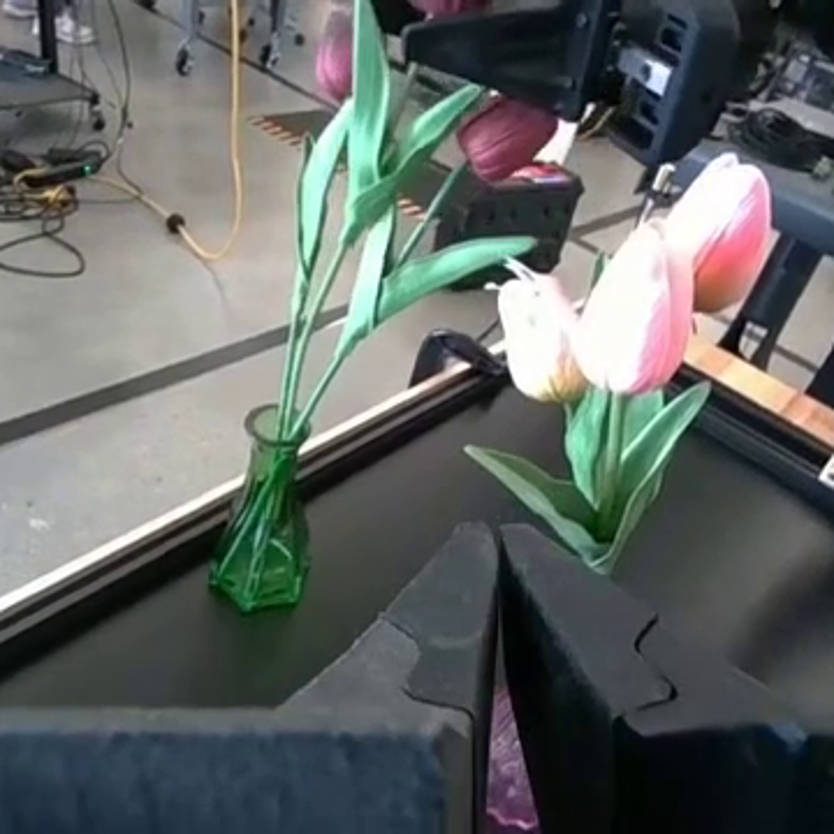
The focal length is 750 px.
Suppose the green vase at (262, 566) and the pink vase at (508, 788) switched positions. On which side of the pink vase at (508, 788) would the green vase at (262, 566) then be, right or left?
Right
If this photo were flipped top-to-bottom, would the green vase at (262, 566) appear to the right or left of the pink vase at (508, 788)?
Left
If you scatter-plot the objects' pixel coordinates on matplotlib's default y-up axes without inverting them, which of the pink vase at (508, 788) or the leaf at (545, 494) is plotted lower?
The leaf
Is the leaf more or less of a hazard to an arm working on the right side of the view than to one on the left?
More
